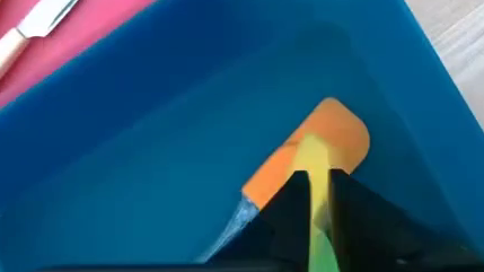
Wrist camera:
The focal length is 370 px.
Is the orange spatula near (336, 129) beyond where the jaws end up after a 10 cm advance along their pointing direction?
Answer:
No.
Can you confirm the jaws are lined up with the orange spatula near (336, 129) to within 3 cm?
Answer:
Yes.
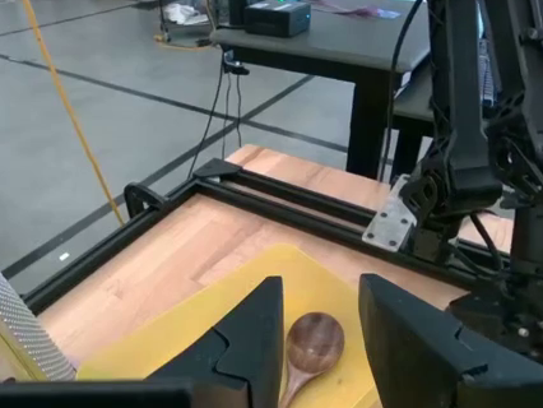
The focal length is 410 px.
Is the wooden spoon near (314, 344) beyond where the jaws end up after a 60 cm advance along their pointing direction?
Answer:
No.
